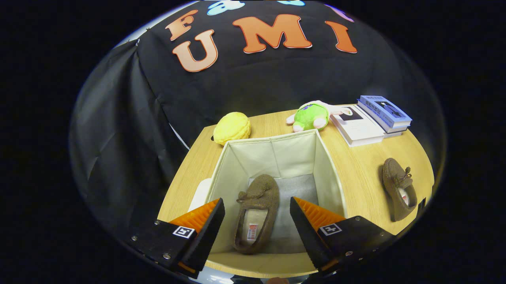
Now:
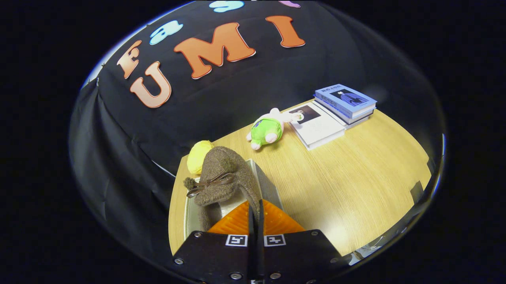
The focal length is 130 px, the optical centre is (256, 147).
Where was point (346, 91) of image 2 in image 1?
[387, 103]
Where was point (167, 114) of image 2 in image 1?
[203, 81]
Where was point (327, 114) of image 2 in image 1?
[368, 119]
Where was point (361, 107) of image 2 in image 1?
[400, 120]
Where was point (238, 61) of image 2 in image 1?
[294, 48]
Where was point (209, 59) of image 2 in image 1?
[266, 39]
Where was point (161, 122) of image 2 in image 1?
[194, 88]
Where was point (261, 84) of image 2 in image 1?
[310, 75]
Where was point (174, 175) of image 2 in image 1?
[187, 145]
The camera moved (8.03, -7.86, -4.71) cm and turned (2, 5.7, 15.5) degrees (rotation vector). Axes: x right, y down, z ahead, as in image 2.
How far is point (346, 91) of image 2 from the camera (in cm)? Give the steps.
In image 1: (387, 103)
Lens distortion: too large to triangulate
Depth by eye ≈ 42.5 cm
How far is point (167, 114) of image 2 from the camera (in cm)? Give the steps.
In image 1: (203, 81)
Lens distortion: too large to triangulate
Depth by eye ≈ 63.5 cm
